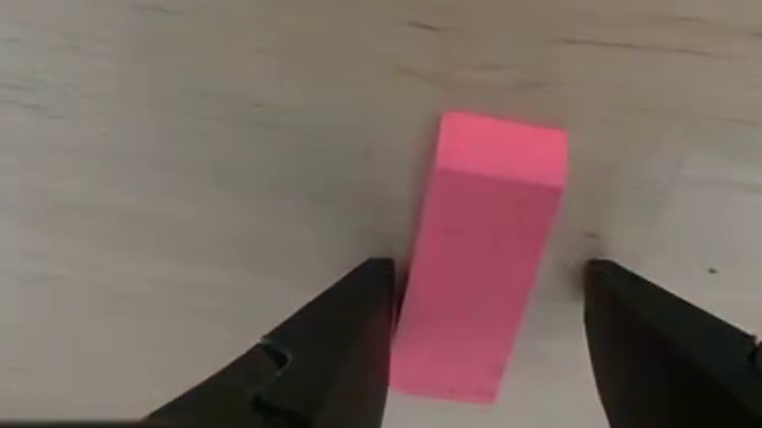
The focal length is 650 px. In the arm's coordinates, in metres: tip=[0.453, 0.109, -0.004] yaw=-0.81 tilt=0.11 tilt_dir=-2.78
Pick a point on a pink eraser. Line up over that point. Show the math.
Pink eraser: pixel (483, 254)
Going straight down, the gripper lands at: (494, 284)
Offset right in the image ≈ -0.002 m
Offset up in the image ≈ 0.012 m
Image right, in the arm's axes = (cos(yaw), sin(yaw)) = (cos(-0.81), sin(-0.81)) = (0.689, -0.724)
Image up, in the arm's axes = (-sin(yaw), cos(yaw)) = (0.724, 0.689)
Move = offset right * image right + offset up * image up = -0.002 * (0.689, -0.724) + 0.012 * (0.724, 0.689) = (0.007, 0.010) m
New position = tip + move = (0.453, 0.109) + (0.007, 0.010) = (0.460, 0.119) m
Distance to move = sqrt(0.007^2 + 0.010^2) = 0.012 m
Lined up before the move (within 0.02 m)? 0.012 < 0.02, so yes
